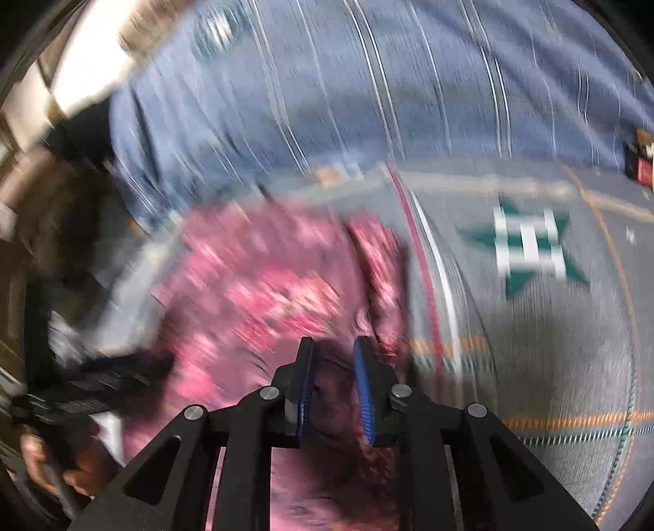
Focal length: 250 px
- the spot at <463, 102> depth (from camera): 21 centimeters
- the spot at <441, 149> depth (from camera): 25 centimeters
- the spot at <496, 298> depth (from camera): 12 centimeters
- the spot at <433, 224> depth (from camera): 17 centimeters
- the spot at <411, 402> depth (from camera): 7 centimeters
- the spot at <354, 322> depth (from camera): 12 centimeters
